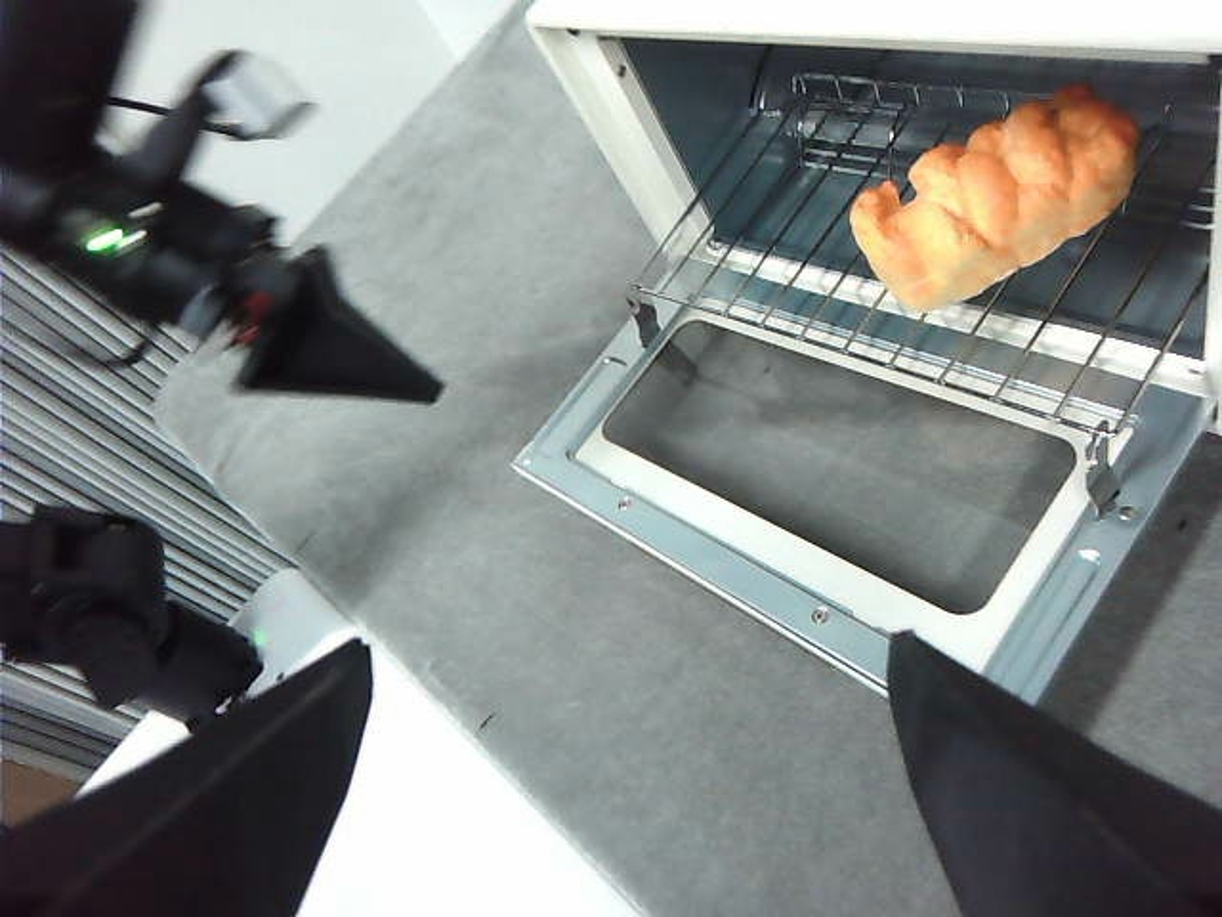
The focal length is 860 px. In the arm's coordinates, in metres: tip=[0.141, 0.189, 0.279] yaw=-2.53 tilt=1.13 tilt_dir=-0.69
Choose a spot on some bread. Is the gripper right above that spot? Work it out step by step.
Bread: at (1037, 176)
Spot straight below the gripper: below the image
Gap right in the image ≈ 0.100 m
Gap up in the image ≈ 0.227 m
Image right, in the arm's axes = (cos(yaw), sin(yaw)) = (cos(-2.53), sin(-2.53)) = (-0.819, -0.574)
Image up, in the arm's axes = (-sin(yaw), cos(yaw)) = (0.574, -0.819)
Move = gap right * image right + gap up * image up = 0.100 * (-0.819, -0.574) + 0.227 * (0.574, -0.819) = (0.048, -0.243) m
Goal = tip + move = (0.141, 0.189) + (0.048, -0.243) = (0.189, -0.054) m
Distance to move = sqrt(0.048^2 + (-0.243)^2) = 0.248 m
Lined up (within 0.02 m)? 0.248 >= 0.02, so no
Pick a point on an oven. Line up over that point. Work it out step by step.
Oven: at (867, 469)
Spot straight below the gripper: below the image
Gap right in the image ≈ -0.001 m
Gap up in the image ≈ 0.212 m
Image right, in the arm's axes = (cos(yaw), sin(yaw)) = (cos(-2.53), sin(-2.53)) = (-0.819, -0.574)
Image up, in the arm's axes = (-sin(yaw), cos(yaw)) = (0.574, -0.819)
Move = gap right * image right + gap up * image up = -0.001 * (-0.819, -0.574) + 0.212 * (0.574, -0.819) = (0.123, -0.173) m
Goal = tip + move = (0.141, 0.189) + (0.123, -0.173) = (0.264, 0.016) m
Distance to move = sqrt(0.123^2 + (-0.173)^2) = 0.212 m
Lined up to begin with (within 0.02 m)? 0.212 >= 0.02, so no
